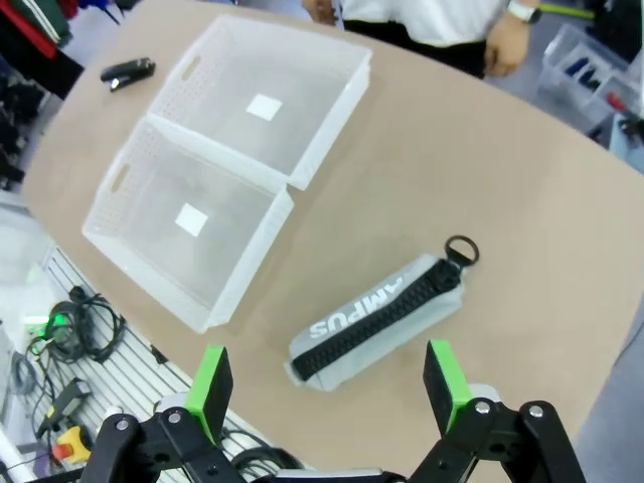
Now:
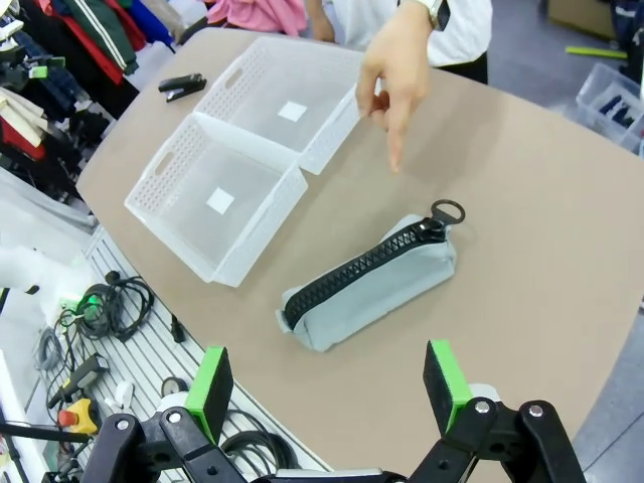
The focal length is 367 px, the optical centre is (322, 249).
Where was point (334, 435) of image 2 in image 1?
[352, 465]
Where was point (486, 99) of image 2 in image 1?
[488, 101]
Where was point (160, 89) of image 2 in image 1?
[102, 78]
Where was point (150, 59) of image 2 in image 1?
[84, 24]
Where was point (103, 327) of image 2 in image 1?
[77, 349]
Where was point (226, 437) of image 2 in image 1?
[232, 455]
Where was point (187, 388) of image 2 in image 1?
hidden
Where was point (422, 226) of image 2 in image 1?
[440, 276]
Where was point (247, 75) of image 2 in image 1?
[206, 63]
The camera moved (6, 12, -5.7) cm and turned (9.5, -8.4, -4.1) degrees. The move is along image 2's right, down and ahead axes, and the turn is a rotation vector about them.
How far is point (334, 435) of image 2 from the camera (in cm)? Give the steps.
In image 1: (352, 465)
Lens distortion: too large to triangulate
Estimated depth ~ 41.9 cm
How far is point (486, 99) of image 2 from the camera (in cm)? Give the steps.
In image 1: (488, 101)
Lens distortion: too large to triangulate
Estimated depth ~ 50.9 cm
